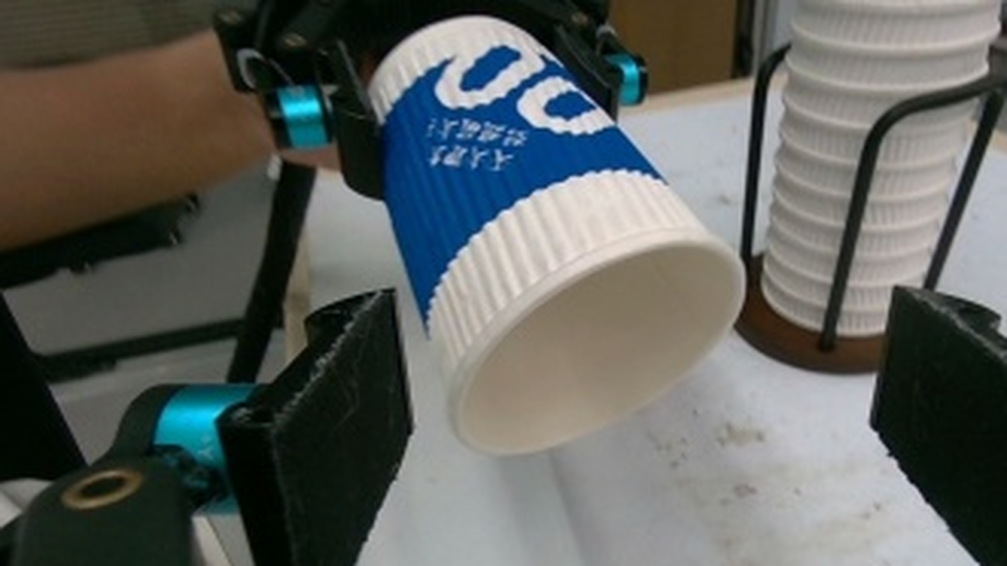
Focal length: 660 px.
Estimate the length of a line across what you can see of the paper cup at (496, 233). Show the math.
Actual span ≈ 5.7 cm
Endpoints: (407, 261), (663, 184)
Span in the image = √((663 − 407)² + (261 − 184)²) = 267 px
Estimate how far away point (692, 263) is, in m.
0.14
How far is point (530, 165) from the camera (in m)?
0.13
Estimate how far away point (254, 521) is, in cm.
6.9
